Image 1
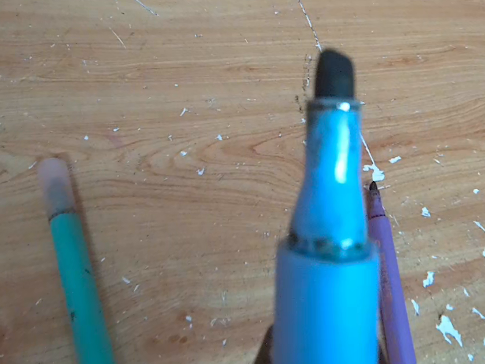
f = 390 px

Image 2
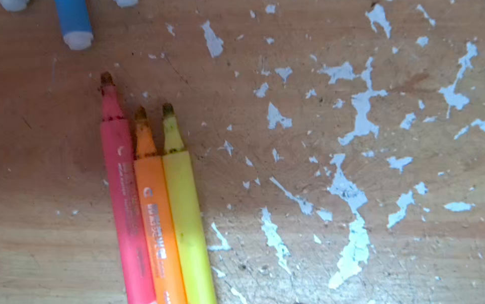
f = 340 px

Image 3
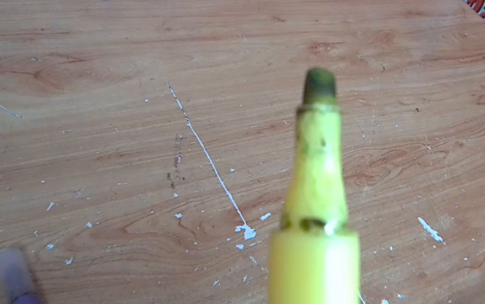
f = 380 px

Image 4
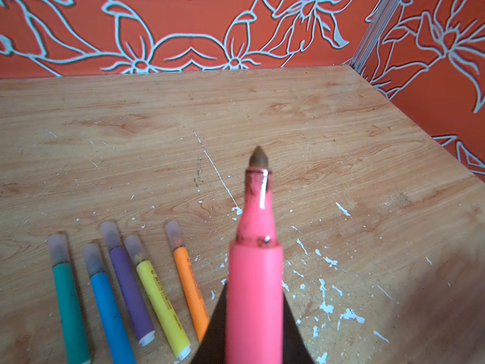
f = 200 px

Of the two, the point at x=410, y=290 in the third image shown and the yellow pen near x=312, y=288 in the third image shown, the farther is the point at x=410, y=290 in the third image shown.
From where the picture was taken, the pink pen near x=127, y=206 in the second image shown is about 18.0 centimeters away.
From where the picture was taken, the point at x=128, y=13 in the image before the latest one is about 47.1 centimeters away.
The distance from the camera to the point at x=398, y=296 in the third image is 29.5 centimeters.
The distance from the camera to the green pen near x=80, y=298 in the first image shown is 23.5 centimeters.
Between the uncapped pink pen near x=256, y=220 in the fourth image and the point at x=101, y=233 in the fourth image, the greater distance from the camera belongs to the point at x=101, y=233 in the fourth image.
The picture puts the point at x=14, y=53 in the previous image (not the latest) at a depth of 40.6 centimeters.
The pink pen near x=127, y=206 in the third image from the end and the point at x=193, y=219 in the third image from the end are 3.6 centimeters apart.
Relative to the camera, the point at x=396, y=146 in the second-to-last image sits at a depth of 39.7 centimeters.
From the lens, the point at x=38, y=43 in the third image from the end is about 19.1 centimeters away.
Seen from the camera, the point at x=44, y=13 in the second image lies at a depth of 19.0 centimeters.
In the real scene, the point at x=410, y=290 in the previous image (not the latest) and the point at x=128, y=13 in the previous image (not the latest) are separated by 41.5 centimeters, point to point.
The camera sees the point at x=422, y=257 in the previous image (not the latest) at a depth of 31.9 centimeters.
